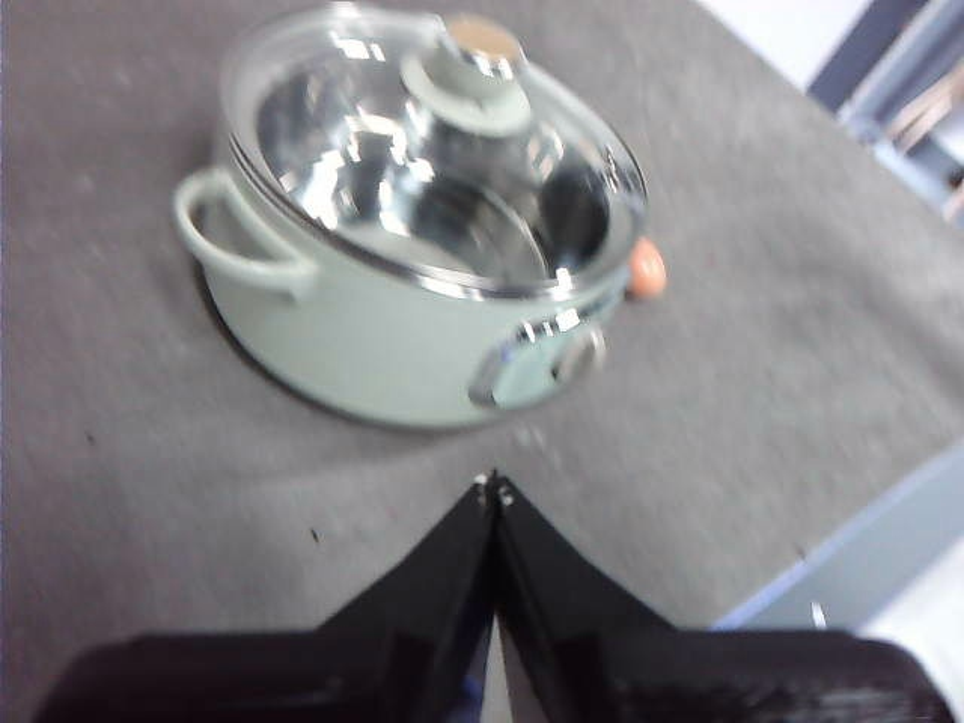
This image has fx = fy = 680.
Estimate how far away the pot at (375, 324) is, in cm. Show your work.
Physical span ≈ 21.7 cm
Edges: (223, 147), (622, 294)
Span in the image = √((622 - 223)² + (294 - 147)²) = 425 px
Distance = focal length × physical span / span in the image = 680 × 21.7 / 425 = 34.7 cm
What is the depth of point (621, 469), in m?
0.453
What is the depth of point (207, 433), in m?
0.372
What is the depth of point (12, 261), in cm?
39.7
